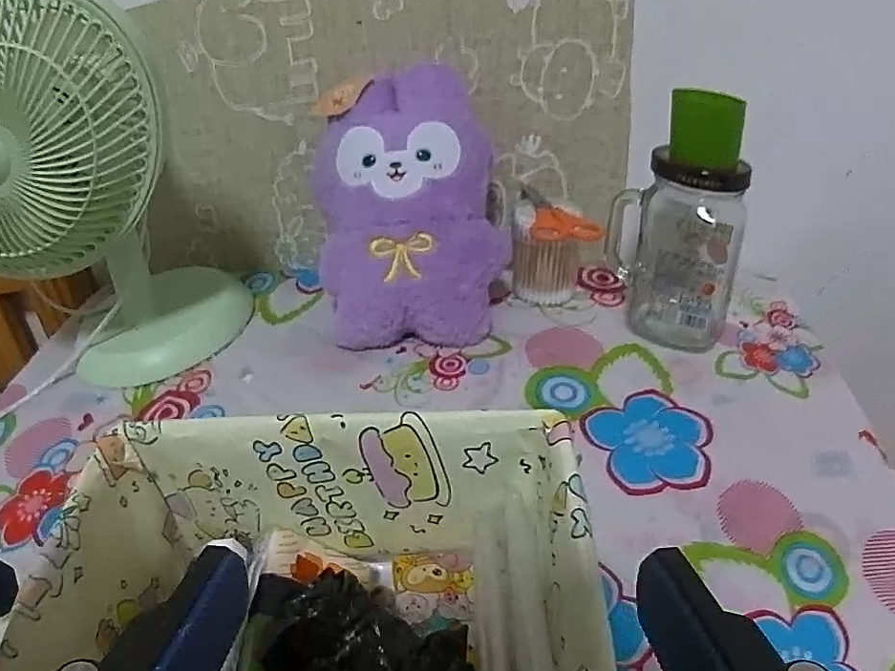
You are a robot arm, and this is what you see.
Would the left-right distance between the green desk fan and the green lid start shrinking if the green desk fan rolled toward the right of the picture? yes
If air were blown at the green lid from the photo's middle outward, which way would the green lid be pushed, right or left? right
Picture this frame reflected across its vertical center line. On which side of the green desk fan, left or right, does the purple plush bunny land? left
